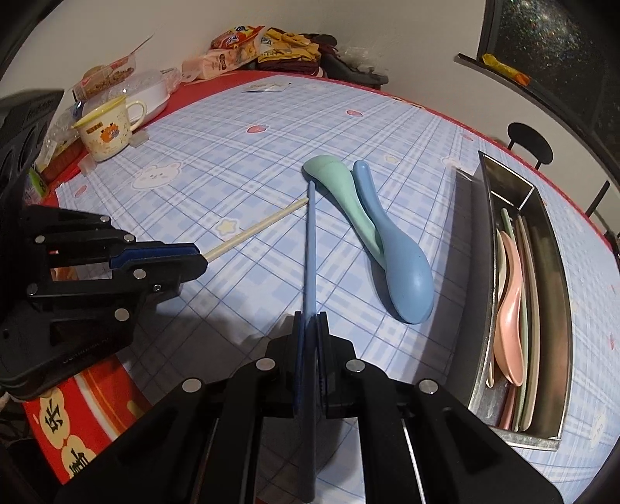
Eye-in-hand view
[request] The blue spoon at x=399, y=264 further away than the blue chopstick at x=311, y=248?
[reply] nope
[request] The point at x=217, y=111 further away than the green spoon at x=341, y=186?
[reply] yep
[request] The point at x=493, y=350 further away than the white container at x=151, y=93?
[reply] nope
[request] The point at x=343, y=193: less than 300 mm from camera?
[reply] yep
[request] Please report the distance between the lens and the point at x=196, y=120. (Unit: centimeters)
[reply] Depth: 30.6 cm.
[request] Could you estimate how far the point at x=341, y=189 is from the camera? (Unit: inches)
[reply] Maybe 7.2 in.
